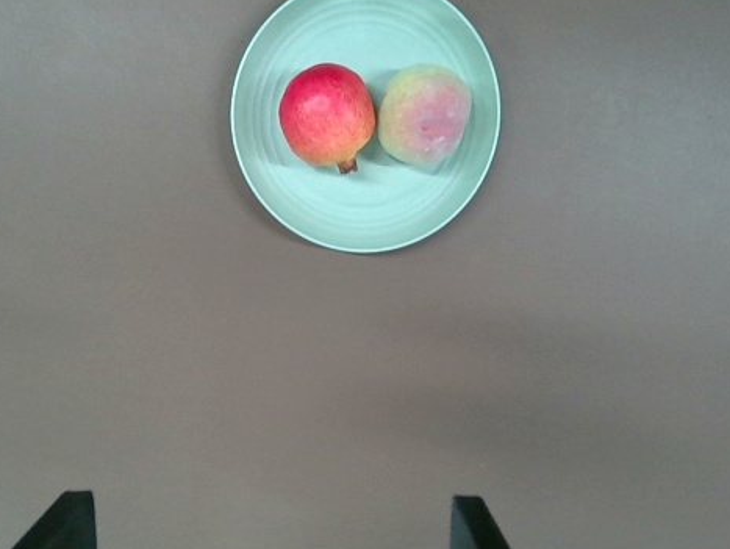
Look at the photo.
I need to know: is the spot at (280,377) over 20 cm from the camera? Format: JSON
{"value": true}

How far is the spot at (444,172) from where the picture was taken, in cm? Format: JSON
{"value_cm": 53.9}

Find the distance between the spot at (333,358) and the camera. Report lengths in cm. Format: JSON
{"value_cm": 56.9}

What's the depth to the spot at (449,484), in cm? Format: JSON
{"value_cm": 60.0}

Roughly how far is the spot at (257,13) from the spot at (333,358) in the actual scene, in cm? Format: JSON
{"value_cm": 31.2}

Could you estimate how far the spot at (41,279) is from the camera, in cm? Format: JSON
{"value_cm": 53.4}

What distance separates the spot at (391,208) from the camera, in cm? Format: JSON
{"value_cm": 54.4}

